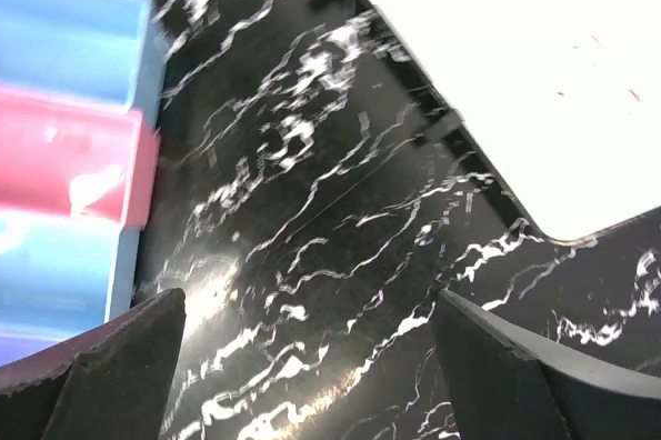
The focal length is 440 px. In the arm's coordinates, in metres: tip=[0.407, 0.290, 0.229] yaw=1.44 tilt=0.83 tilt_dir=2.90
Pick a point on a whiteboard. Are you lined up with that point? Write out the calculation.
Whiteboard: pixel (550, 91)
Spot straight below the gripper: (276, 251)
Error right in the image ≈ 0.194 m
Error up in the image ≈ 0.117 m
Image right, in the arm's axes = (cos(yaw), sin(yaw)) = (cos(1.44), sin(1.44)) = (0.130, 0.991)
Image up, in the arm's axes = (-sin(yaw), cos(yaw)) = (-0.991, 0.130)
Move = error right × image right + error up × image up = 0.194 × (0.130, 0.991) + 0.117 × (-0.991, 0.130) = (-0.091, 0.207) m
Goal = tip + move = (0.407, 0.290) + (-0.091, 0.207) = (0.316, 0.497) m
Length of the move = √((-0.091)² + 0.207²) = 0.226 m
Lined up (within 0.02 m)? 0.226 ≥ 0.02, so no
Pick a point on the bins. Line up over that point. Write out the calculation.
Bins: pixel (39, 152)
Spot straight below the gripper: (276, 251)
Error right in the image ≈ -0.181 m
Error up in the image ≈ 0.078 m
Image right, in the arm's axes = (cos(yaw), sin(yaw)) = (cos(1.44), sin(1.44)) = (0.130, 0.991)
Image up, in the arm's axes = (-sin(yaw), cos(yaw)) = (-0.991, 0.130)
Move = error right × image right + error up × image up = -0.181 × (0.130, 0.991) + 0.078 × (-0.991, 0.130) = (-0.101, -0.169) m
Goal = tip + move = (0.407, 0.290) + (-0.101, -0.169) = (0.306, 0.121) m
Length of the move = √((-0.101)² + (-0.169)²) = 0.197 m
Lined up before moving (within 0.02 m)? 0.197 ≥ 0.02, so no
